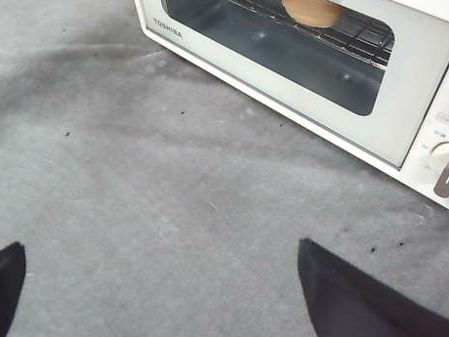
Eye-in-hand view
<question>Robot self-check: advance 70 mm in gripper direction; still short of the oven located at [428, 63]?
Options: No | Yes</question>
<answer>Yes</answer>
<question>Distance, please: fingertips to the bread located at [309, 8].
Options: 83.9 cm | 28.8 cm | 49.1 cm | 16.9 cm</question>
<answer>28.8 cm</answer>
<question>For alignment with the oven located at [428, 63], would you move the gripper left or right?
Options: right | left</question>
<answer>right</answer>
